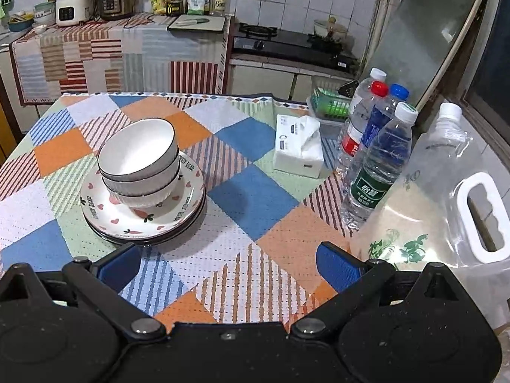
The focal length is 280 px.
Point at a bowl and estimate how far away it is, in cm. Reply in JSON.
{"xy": [151, 185], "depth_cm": 35.3}
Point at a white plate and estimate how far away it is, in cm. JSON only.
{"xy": [122, 222], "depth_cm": 39.4}
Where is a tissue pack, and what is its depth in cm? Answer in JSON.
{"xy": [298, 151], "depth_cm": 50.3}
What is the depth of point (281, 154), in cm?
50.7
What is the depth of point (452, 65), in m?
0.64
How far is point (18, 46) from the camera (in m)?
1.19
